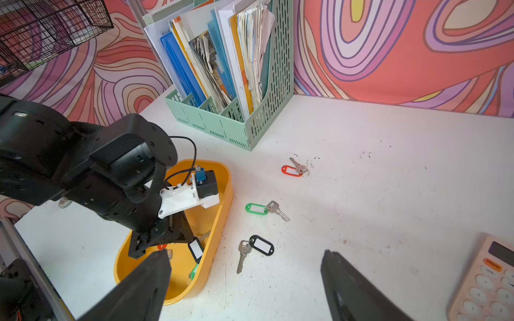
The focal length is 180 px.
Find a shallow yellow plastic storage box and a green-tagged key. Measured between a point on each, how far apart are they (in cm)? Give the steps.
Shallow yellow plastic storage box: at (206, 220), depth: about 38.9 cm
Green-tagged key: at (256, 209), depth: about 38.2 cm
Difference in the image plane: about 11.0 cm
Depth difference = 38.9 - 38.2 = 0.7 cm
Distance = sqrt(difference in the image plane^2 + depth difference^2) = sqrt(11.0^2 + 0.7^2) = 11.0 cm
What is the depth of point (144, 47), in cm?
73.3
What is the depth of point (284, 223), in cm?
35.4
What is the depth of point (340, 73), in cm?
51.2
